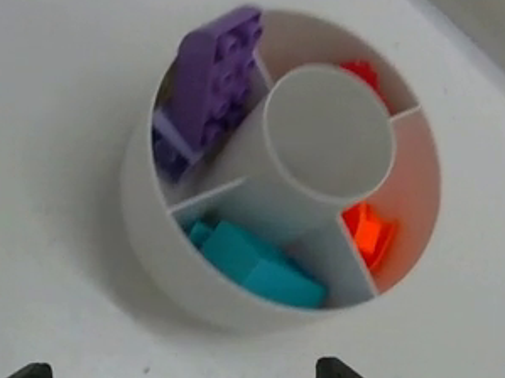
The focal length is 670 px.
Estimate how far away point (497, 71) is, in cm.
48.9
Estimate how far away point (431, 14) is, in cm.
48.5
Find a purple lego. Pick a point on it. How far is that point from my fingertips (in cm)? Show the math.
Where the fingertips would meet: pixel (184, 376), depth ≈ 14.9 cm
Purple lego: pixel (213, 66), depth ≈ 28.5 cm
Forward = object depth - fingertip depth = 28.5 - 14.9 = 13.6 cm
Right of the fingertips ≈ 0.8 cm
Down from the fingertips ≈ -11.5 cm
Total distance = √(forward² + right² + down²) = √(13.6² + 0.8² + (-11.5)²) = 17.8 cm
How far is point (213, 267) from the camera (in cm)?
29.9
